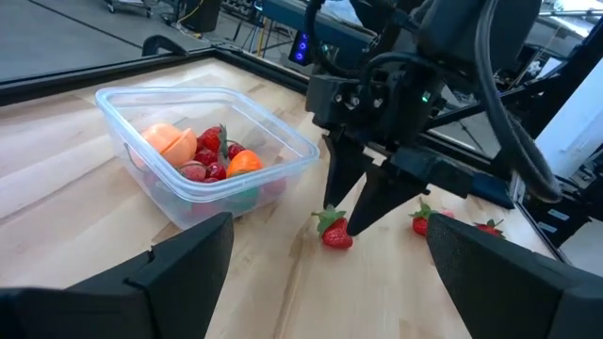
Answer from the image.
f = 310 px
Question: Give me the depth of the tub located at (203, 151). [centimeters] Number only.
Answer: 34.3

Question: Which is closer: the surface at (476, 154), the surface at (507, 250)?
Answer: surface at (507, 250)

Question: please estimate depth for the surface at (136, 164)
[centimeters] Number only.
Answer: 26.7

